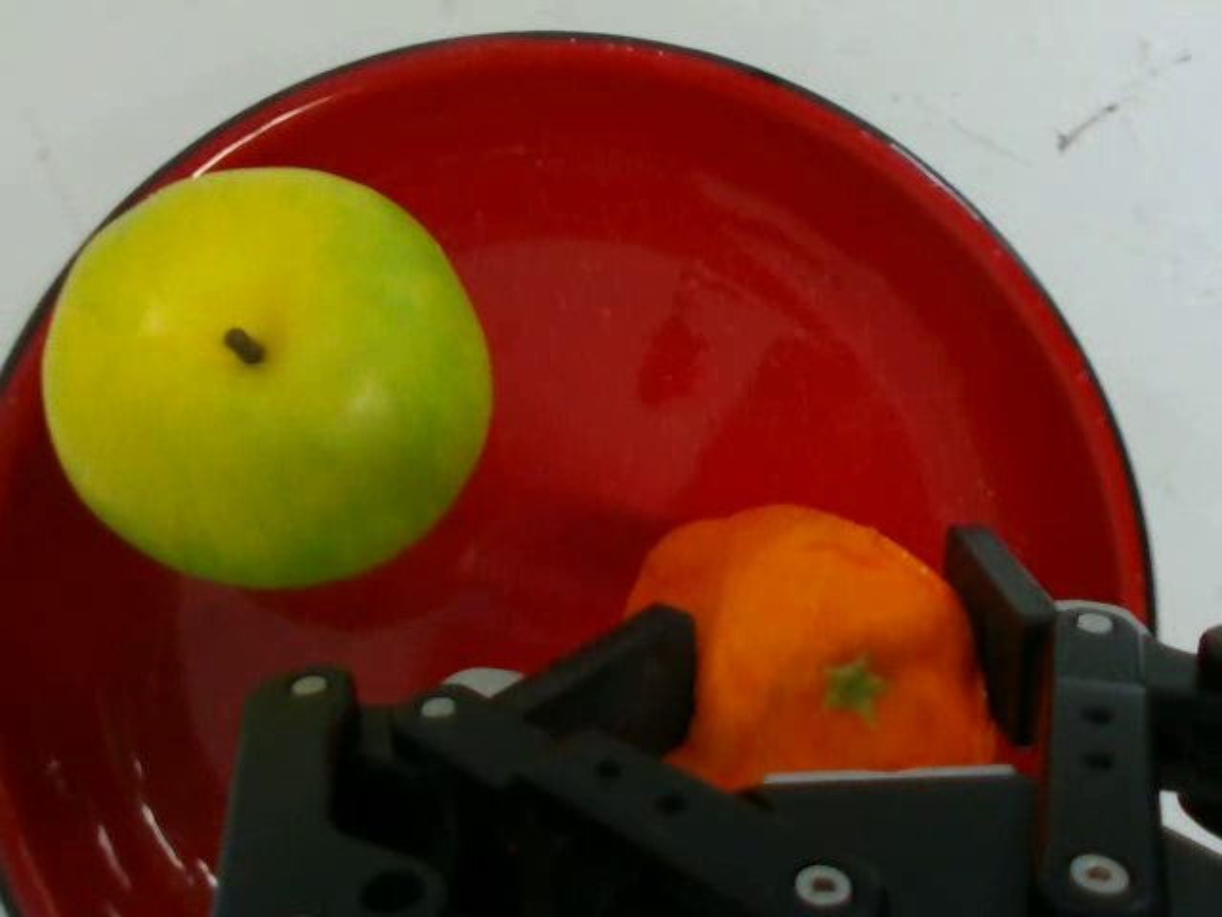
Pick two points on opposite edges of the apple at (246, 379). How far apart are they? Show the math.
Physical span ≈ 7.5 cm
Opposite edges: (42, 379), (491, 379)
Span in the image = 491 - 42 = 449 px
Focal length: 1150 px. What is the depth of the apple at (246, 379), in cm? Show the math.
Depth = focal length * physical span / span in the image = 1150 * 7.5 / 449 = 19.2 cm
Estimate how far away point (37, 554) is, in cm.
22.5
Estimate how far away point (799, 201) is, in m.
0.254
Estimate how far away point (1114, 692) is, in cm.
12.0
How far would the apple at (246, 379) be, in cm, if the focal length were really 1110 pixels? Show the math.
Depth = focal length * physical span / span in the image = 1110 * 7.5 / 449 = 18.5 cm
